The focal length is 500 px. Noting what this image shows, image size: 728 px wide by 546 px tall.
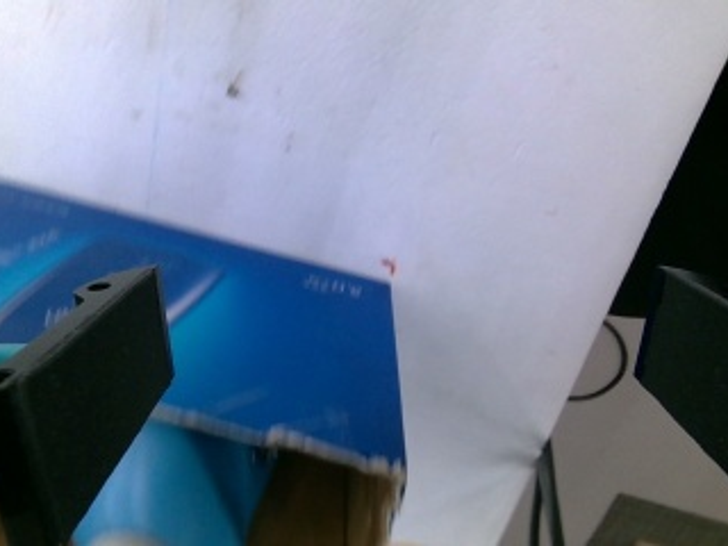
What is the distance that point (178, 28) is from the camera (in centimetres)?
26.4

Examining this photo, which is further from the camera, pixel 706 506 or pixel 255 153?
pixel 706 506

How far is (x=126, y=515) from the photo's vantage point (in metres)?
0.16

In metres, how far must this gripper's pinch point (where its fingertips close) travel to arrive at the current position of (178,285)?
0.15

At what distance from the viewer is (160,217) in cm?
30.0

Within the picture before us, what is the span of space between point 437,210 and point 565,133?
0.276ft

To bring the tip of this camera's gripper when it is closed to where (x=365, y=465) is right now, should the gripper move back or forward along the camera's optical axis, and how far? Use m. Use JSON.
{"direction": "forward", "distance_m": 0.043}

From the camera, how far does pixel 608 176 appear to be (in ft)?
0.96

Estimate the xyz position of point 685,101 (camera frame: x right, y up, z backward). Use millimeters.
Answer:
(181, 97, -277)

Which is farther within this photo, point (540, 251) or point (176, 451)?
point (540, 251)

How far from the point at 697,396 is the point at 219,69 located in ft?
0.88

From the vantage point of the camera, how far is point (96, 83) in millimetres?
274

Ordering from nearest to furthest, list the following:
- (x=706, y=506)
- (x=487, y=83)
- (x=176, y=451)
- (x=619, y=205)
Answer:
(x=176, y=451), (x=487, y=83), (x=619, y=205), (x=706, y=506)

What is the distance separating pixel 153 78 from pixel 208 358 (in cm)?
17.7

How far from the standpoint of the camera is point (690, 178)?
15.61 inches

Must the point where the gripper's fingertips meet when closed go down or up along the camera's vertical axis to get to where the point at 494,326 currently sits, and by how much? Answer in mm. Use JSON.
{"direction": "down", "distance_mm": 28}

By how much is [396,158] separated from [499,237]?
0.08 meters

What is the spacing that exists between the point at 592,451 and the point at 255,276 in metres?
1.20

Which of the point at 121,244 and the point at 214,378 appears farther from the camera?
the point at 121,244

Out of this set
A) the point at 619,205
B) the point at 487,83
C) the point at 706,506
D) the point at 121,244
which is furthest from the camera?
the point at 706,506

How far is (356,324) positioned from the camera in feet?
0.81

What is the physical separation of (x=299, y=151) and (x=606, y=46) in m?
0.18

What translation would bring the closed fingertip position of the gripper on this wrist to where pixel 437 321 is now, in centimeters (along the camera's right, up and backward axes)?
(4.0, -2.5, -21.1)

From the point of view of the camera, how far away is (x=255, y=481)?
0.629ft

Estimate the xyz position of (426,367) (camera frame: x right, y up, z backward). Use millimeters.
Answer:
(42, -64, -336)

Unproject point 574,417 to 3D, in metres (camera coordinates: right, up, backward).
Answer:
(0.499, -0.343, -1.171)

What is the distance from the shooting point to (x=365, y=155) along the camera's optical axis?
11.34 inches
